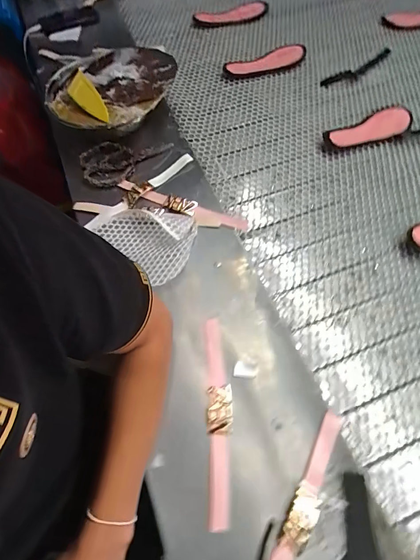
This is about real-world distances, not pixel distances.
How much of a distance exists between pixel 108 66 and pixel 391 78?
72.2cm

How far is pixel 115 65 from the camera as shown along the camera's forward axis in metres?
0.602

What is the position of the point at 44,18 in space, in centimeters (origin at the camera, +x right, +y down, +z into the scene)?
(-44.1, -69.8, 83.7)

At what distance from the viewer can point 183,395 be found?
42.6cm

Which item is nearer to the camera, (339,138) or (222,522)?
(222,522)

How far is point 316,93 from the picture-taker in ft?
2.520

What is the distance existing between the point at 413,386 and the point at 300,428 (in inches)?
7.42

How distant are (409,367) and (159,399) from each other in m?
0.369

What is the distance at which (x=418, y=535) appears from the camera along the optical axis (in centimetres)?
38.3

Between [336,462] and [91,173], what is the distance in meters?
0.603

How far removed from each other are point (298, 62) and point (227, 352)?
744mm

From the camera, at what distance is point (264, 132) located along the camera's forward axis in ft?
2.289

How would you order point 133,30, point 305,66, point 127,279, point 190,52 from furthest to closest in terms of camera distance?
1. point 133,30
2. point 190,52
3. point 305,66
4. point 127,279

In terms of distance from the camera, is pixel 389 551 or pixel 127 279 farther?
pixel 389 551

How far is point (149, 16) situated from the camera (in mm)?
1047

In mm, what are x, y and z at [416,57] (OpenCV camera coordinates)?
(544, -585, 824)

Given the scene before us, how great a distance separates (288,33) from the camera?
103.2cm

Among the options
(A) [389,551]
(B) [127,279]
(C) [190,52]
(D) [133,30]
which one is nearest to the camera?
(B) [127,279]

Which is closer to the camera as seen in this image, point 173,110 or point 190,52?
point 173,110

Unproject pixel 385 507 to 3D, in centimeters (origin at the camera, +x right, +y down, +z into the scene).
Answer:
(22.0, 28.5, 39.1)

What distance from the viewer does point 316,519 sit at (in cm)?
36.2

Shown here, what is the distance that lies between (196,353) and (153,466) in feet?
0.489

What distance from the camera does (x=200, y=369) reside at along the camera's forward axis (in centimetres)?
44.0
